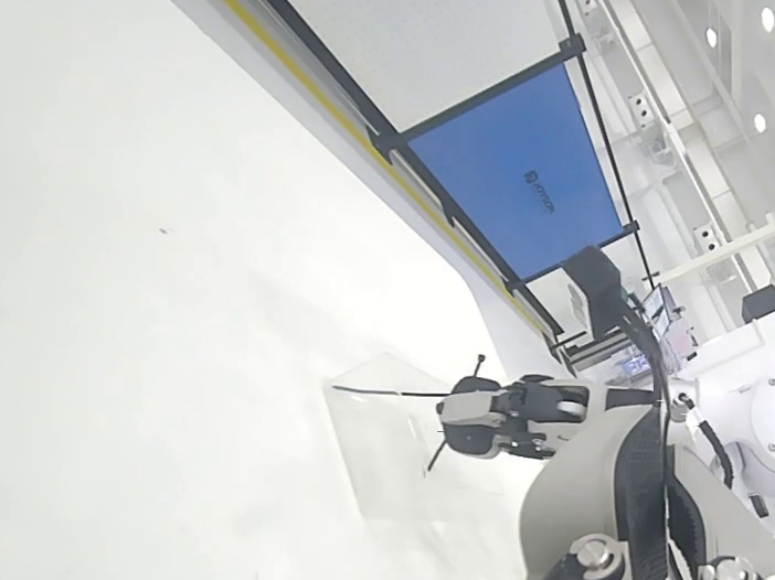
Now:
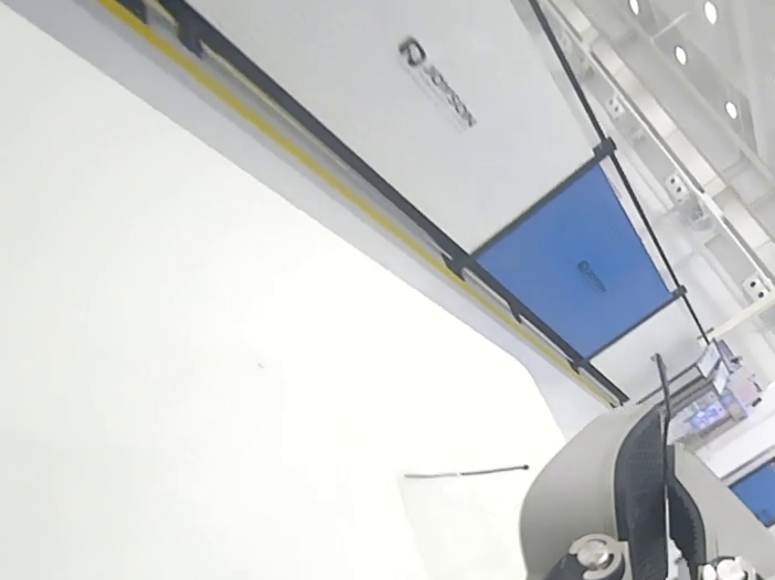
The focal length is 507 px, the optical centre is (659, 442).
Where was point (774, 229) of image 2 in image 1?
[735, 180]
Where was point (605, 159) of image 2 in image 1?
[572, 59]
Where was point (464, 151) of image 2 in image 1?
[410, 11]
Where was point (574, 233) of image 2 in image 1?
[525, 136]
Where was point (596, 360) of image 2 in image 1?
[533, 284]
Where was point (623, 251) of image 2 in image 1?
[575, 168]
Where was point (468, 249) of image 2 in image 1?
[399, 128]
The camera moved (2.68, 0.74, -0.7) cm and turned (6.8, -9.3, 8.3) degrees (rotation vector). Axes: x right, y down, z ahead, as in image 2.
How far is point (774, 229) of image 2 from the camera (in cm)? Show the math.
Same point in image 1: (735, 180)
Lens distortion: small
Without the rotation = (735, 180) rotated by (-6.8, 9.3, -8.3) degrees = (781, 232)
Disparity in x = 781 - 774 = 7 px, too small to triangulate
Estimated depth ~ 500.8 cm
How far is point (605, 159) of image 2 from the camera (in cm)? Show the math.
Same point in image 1: (572, 59)
Lens distortion: small
Without the rotation = (572, 59) rotated by (-6.8, 9.3, -8.3) degrees = (613, 162)
Disparity in x = 613 - 605 = 8 px, too small to triangulate
Estimated depth ~ 235.7 cm
